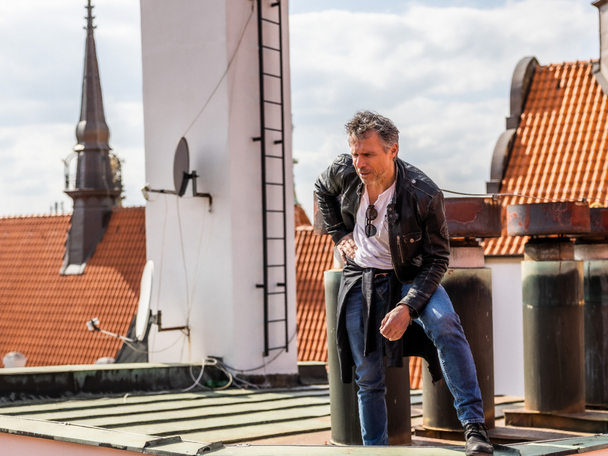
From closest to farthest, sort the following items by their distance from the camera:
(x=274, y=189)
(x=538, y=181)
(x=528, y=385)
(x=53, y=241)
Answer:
1. (x=528, y=385)
2. (x=274, y=189)
3. (x=538, y=181)
4. (x=53, y=241)

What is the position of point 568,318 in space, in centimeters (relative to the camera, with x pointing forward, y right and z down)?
(630, 193, 66)

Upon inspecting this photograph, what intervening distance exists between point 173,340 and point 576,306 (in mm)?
5351

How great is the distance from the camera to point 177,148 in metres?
9.68

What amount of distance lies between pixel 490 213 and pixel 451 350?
6.52ft

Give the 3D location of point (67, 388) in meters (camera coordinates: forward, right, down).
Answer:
(7.78, -2.13, 1.44)

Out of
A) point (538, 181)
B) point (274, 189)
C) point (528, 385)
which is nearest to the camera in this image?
point (528, 385)

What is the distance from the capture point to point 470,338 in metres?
5.61

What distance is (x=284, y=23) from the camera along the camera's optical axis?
33.6ft

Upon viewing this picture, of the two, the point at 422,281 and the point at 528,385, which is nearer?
the point at 422,281

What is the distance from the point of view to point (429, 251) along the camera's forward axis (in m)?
4.05

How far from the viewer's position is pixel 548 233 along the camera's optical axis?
6.29m

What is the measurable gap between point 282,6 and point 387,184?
659 centimetres

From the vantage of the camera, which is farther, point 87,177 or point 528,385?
point 87,177

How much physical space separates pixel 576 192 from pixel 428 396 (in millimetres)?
13332

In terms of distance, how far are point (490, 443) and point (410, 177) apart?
1272mm

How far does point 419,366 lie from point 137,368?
971 centimetres

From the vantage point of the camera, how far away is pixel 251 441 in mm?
5532

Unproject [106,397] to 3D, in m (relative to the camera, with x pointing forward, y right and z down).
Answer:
(7.85, -1.79, 1.54)

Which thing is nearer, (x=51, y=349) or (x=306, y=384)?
(x=306, y=384)

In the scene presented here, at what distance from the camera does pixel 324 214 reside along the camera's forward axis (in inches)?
172

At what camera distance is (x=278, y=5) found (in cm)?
1017

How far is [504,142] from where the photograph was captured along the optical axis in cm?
1952
